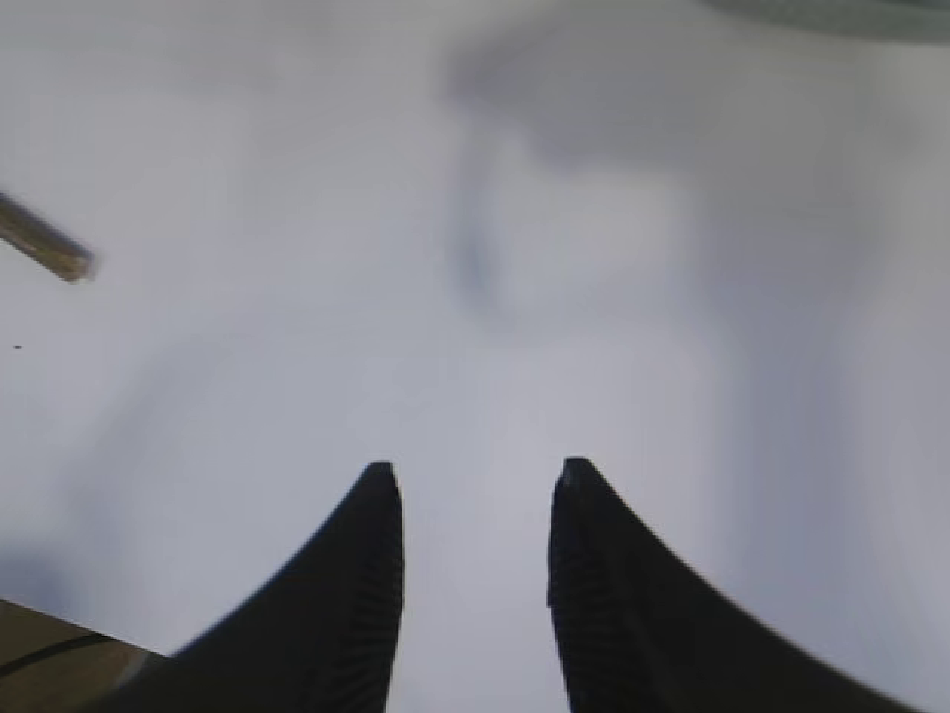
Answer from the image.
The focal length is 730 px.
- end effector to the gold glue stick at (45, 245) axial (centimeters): 24
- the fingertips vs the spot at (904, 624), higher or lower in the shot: higher
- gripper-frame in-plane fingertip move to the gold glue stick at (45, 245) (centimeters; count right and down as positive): (-20, 4)
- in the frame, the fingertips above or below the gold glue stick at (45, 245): below
